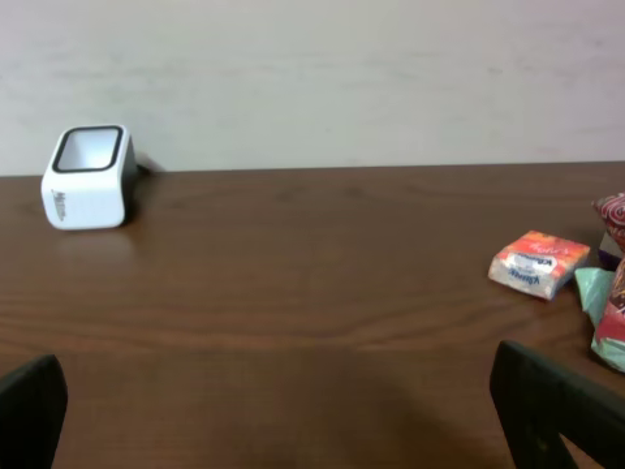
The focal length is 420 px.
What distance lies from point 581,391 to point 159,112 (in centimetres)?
57.1

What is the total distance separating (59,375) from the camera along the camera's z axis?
3.30 inches

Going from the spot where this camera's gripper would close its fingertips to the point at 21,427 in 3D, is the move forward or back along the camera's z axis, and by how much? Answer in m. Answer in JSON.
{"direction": "back", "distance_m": 0.025}

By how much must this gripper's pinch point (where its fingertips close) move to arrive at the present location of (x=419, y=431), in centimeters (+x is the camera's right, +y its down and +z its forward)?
(7.5, 8.7, 17.3)

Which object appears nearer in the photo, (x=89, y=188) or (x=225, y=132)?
(x=89, y=188)

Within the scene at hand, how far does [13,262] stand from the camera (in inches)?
15.94

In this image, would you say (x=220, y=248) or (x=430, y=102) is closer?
(x=220, y=248)

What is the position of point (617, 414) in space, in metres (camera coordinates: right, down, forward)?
(0.048, 0.028, 0.071)

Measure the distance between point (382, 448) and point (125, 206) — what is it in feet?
1.178

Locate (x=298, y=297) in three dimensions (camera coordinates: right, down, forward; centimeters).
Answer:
(-1.3, 5.6, 37.4)

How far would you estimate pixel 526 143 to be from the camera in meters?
0.634

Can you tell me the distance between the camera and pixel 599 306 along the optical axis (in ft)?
1.158

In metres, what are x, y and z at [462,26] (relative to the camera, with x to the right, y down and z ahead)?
(0.185, -0.258, 0.542)

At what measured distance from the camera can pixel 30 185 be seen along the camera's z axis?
557 mm

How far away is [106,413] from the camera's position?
0.872 ft

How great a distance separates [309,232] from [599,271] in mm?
261

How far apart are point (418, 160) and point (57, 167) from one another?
1.560ft

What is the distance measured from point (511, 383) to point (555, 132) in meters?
0.638

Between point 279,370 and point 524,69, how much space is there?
20.25 inches

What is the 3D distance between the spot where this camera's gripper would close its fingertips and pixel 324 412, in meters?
0.199

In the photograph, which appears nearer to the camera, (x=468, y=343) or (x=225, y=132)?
(x=468, y=343)

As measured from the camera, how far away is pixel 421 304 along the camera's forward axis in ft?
1.215

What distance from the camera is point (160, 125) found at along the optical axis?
56.2 cm

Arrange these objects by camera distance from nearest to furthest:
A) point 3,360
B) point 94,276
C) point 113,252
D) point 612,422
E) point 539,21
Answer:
1. point 612,422
2. point 3,360
3. point 94,276
4. point 113,252
5. point 539,21

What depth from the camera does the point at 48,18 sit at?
481mm

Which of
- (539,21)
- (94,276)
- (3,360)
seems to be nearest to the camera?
(3,360)

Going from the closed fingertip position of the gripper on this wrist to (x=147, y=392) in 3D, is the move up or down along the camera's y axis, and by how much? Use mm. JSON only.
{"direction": "down", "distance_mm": 75}
